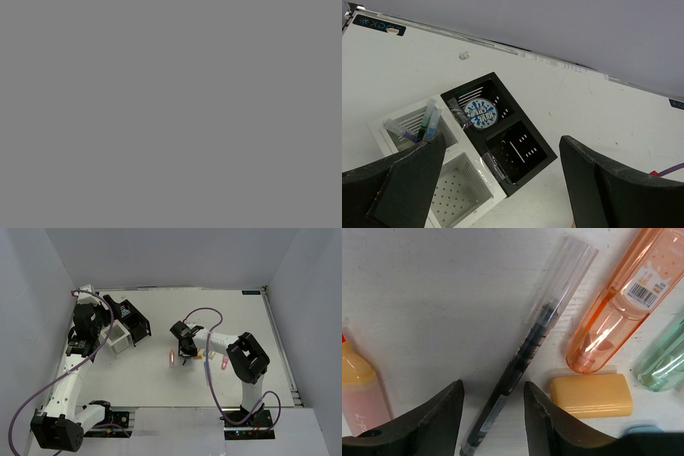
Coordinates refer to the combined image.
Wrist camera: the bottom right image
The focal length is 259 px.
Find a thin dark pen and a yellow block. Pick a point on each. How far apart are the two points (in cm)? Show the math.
Thin dark pen: at (517, 370), depth ≈ 13.8 cm
Yellow block: at (591, 395), depth ≈ 13.3 cm
Gap across the image ≈ 4.0 cm
Depth gap = 13.8 - 13.3 = 0.5 cm
Straight-line distance = sqrt(gap across the image^2 + depth gap^2) = sqrt(4.0^2 + 0.5^2) = 4.0 cm
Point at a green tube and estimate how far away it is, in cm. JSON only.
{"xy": [682, 345], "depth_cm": 12.8}
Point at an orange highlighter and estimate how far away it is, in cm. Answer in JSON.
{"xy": [356, 392], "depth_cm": 13.6}
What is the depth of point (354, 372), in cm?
13.2
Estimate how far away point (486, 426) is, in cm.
15.4
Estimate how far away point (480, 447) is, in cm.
17.3
